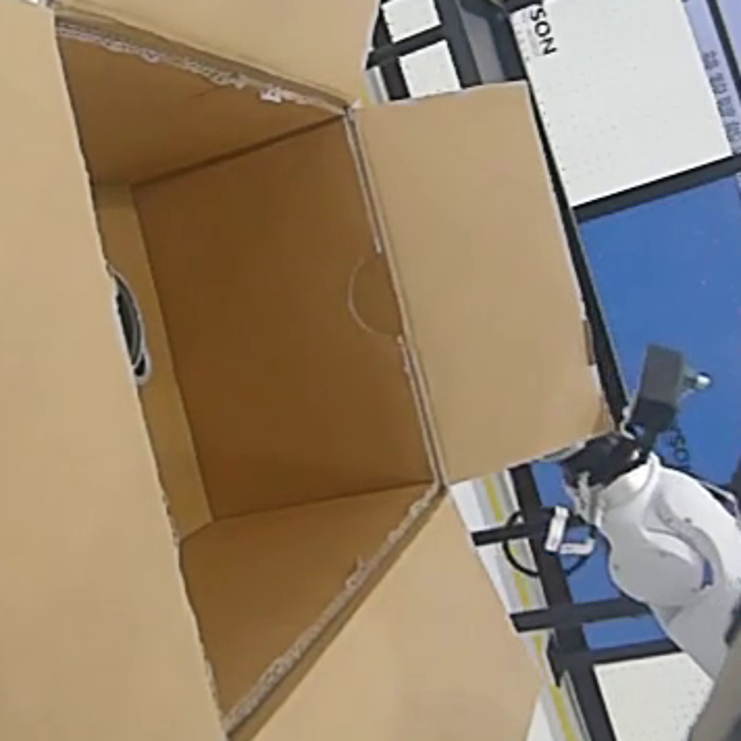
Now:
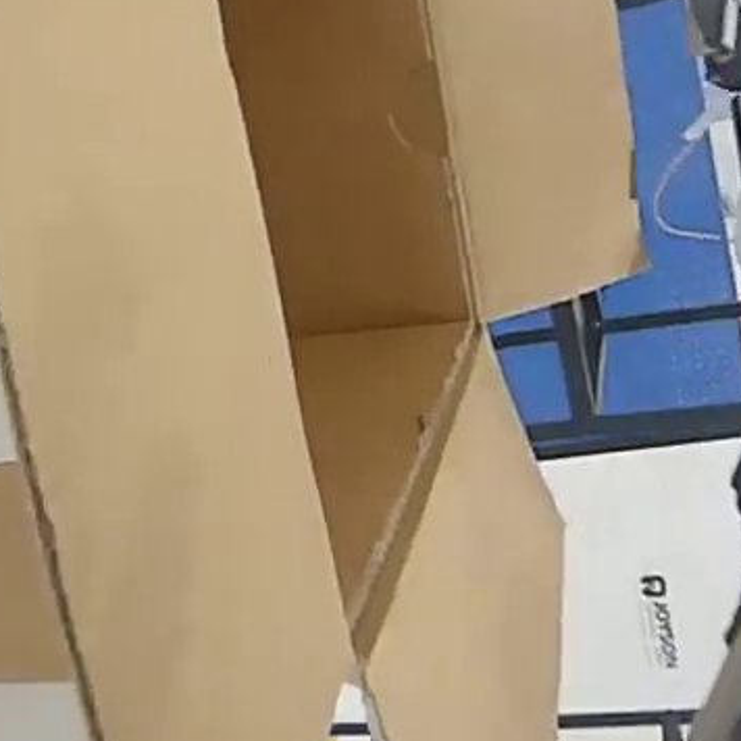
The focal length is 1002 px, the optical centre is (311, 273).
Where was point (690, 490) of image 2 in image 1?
out of view
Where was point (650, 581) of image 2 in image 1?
out of view
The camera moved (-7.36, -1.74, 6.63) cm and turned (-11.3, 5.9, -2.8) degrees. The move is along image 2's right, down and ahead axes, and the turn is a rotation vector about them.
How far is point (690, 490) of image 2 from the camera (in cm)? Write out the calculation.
In image 1: out of view, so can't triangulate
Depth by eye: about 331.5 cm
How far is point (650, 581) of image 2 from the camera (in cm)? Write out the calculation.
In image 1: out of view, so can't triangulate
Depth by eye: about 341.5 cm
